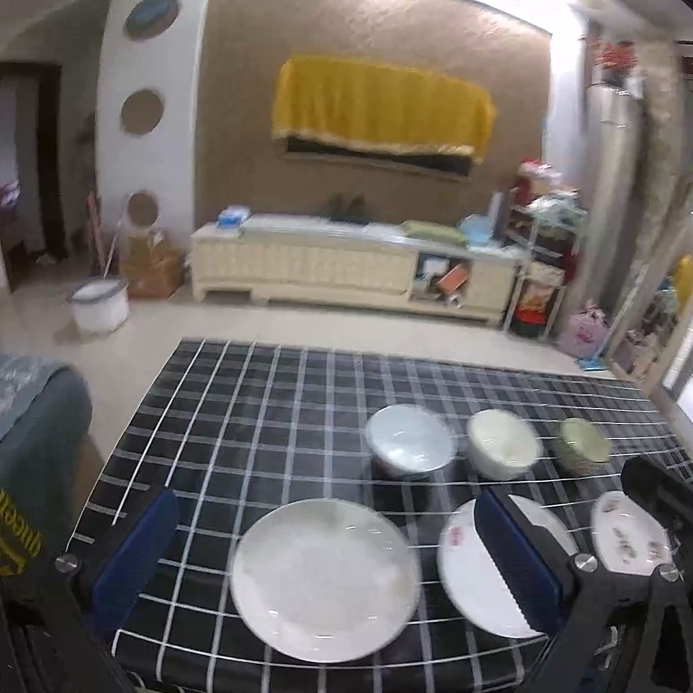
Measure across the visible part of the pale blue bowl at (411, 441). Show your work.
Physical span ≈ 10.5 cm
Edge pixels: (392, 404), (427, 473)
Apparent span = √((427 − 392)² + (473 − 404)²) = 77 px
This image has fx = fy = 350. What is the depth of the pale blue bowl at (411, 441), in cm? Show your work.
Distance = focal length × physical span / apparent span = 350 × 10.5 / 77 = 47.7 cm
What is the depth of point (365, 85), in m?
1.322
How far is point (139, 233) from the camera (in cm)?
169.1
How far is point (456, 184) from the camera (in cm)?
167.3
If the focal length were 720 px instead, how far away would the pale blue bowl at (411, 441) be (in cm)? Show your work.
Distance = focal length × physical span / apparent span = 720 × 10.5 / 77 = 98.2 cm
